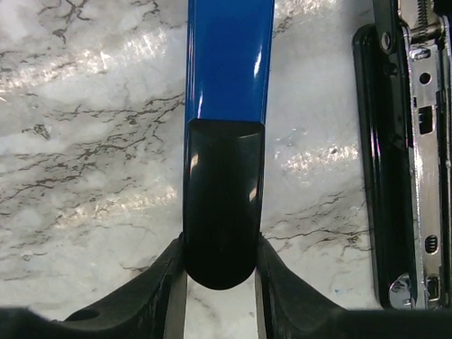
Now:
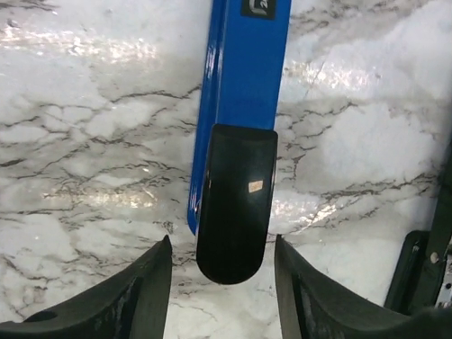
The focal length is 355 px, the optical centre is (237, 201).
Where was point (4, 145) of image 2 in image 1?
out of view
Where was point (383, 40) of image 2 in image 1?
out of view
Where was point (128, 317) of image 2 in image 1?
on the gripper
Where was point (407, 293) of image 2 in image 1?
[381, 120]
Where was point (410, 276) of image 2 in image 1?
[376, 94]
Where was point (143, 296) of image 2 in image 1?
on the gripper
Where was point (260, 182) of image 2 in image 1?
moved
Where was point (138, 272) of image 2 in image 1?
on the gripper
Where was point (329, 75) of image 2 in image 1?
out of view
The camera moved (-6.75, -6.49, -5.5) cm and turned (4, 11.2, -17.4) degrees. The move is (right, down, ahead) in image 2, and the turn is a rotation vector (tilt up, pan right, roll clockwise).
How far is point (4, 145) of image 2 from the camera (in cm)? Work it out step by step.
Match in image 1: out of view, so can't triangulate
Depth by eye ~ 17.4 cm
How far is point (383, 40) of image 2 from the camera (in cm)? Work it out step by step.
Match in image 1: out of view, so can't triangulate
Depth by eye ~ 17.4 cm
